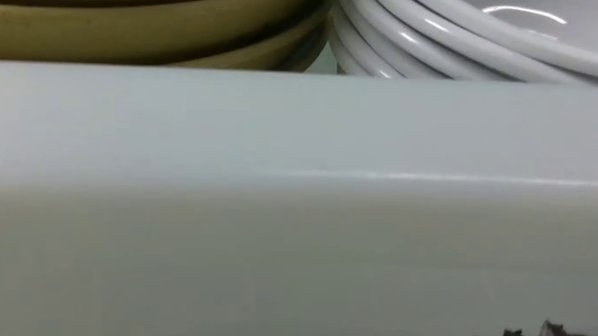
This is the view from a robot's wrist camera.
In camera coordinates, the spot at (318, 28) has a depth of 24.1 cm.
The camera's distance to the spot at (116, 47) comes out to 19.3 cm.
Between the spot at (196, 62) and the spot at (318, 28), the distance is 5.1 cm.
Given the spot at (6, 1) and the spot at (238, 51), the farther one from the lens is the spot at (238, 51).
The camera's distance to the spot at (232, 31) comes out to 21.2 cm.
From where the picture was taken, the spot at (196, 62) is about 20.5 cm away.
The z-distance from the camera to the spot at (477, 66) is 18.6 cm.
